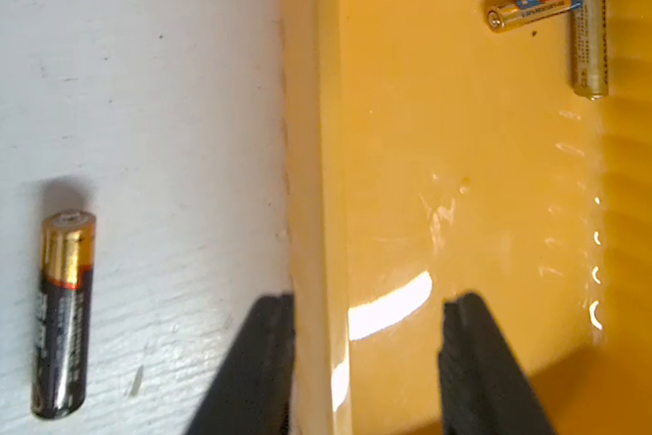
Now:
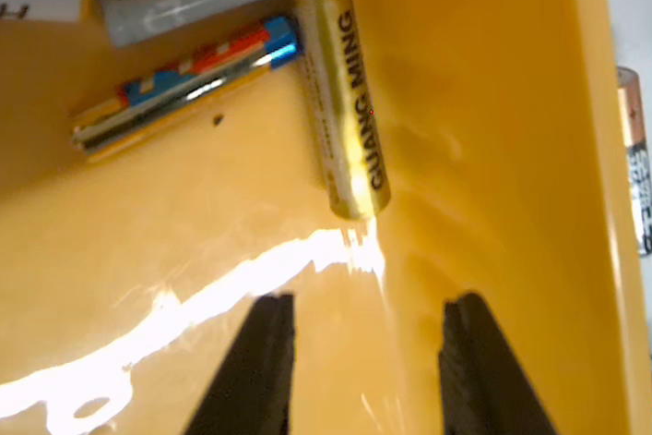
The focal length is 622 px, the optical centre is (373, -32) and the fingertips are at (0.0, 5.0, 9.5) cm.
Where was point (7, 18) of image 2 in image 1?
out of view
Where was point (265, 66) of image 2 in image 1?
[567, 6]
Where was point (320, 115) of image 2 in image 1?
[584, 38]
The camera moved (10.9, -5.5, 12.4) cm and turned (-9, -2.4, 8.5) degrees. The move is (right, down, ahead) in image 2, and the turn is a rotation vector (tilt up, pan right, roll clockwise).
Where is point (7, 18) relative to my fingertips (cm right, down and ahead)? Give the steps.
Match in image 1: out of view, so can't triangulate
Estimated depth ≈ 10.3 cm
Right of the camera = (x - centre x) × depth / focal length = (7 - 373) × 10.3 / 622 = -6.1 cm
Down from the camera = (y - centre y) × depth / focal length = (18 - (-32)) × 10.3 / 622 = 0.8 cm
From the fingertips = (right, down, depth) - fingertips = (-6.1, 0.8, 10.3) - (0.0, 5.0, 9.5) = (-6.1, -4.2, 0.8) cm
Between the fingers? no
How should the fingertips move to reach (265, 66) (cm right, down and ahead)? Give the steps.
Match in image 1: (567, 6)
Lens distortion: small
Without the rotation = (567, 6) rotated by (9, 2.4, -8.5) degrees = (594, -124)
Parallax in x = 594 - 265 = 329 px
Pixels from centre = 594 - 373 = 221 px
Depth = (focal length × move right - pixels from centre × move ahead) / parallax = (622 × 10.9 - 221 × 12.4) / 329 = (6779.8 - 2740.4) / 329 = 4039.4 / 329 = 12.3 cm
Right of the camera = (x - centre x) × depth / focal length = (265 - 373) × 12.3 / 622 = -2.1 cm
Down from the camera = (y - centre y) × depth / focal length = (66 - (-32)) × 12.3 / 622 = 1.9 cm
From the fingertips = (right, down, depth) - fingertips = (-2.1, 1.9, 12.3) - (0.0, 5.0, 9.5) = (-2.1, -3.1, 2.8) cm
Between the fingers? no
